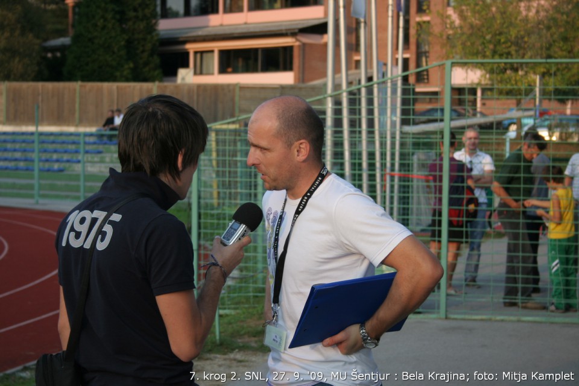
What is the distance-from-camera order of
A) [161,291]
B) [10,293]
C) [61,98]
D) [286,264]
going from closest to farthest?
[161,291]
[286,264]
[10,293]
[61,98]

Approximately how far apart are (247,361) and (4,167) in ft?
62.9

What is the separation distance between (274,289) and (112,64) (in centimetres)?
3631

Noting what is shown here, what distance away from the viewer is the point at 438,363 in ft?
18.7

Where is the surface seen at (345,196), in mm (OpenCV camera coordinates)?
(209, 15, 2510)

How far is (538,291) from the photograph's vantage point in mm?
8719

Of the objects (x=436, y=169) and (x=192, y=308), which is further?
(x=436, y=169)

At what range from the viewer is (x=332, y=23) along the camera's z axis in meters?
8.88

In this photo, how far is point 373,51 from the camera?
12289 millimetres

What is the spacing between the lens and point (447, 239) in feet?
23.5

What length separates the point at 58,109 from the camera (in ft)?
111

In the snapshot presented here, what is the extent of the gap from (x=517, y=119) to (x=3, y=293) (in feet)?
26.3

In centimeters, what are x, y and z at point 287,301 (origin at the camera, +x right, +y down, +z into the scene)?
(-1, 43, 267)

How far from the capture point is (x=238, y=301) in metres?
7.85

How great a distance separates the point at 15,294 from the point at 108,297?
25.7 feet

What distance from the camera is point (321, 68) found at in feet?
133

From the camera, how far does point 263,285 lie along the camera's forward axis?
7605 millimetres

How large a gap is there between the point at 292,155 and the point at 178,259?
27.8 inches

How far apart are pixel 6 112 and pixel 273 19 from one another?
16.5 metres

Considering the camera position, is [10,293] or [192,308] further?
[10,293]

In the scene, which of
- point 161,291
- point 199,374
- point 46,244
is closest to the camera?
point 161,291

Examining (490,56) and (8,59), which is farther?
(8,59)

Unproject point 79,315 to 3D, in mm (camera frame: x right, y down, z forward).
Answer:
(-695, 404, 2238)
